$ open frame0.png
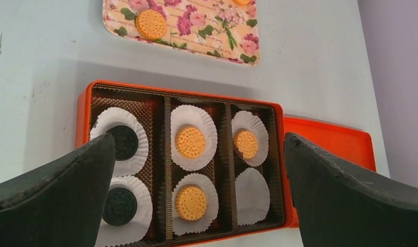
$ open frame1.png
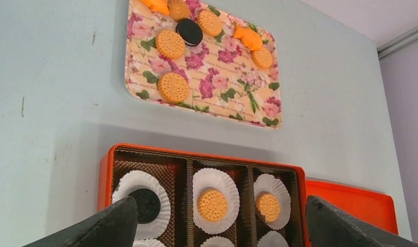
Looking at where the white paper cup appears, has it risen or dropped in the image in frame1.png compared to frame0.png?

Dropped

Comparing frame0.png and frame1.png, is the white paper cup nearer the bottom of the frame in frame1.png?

Yes

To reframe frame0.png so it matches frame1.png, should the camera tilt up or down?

Up

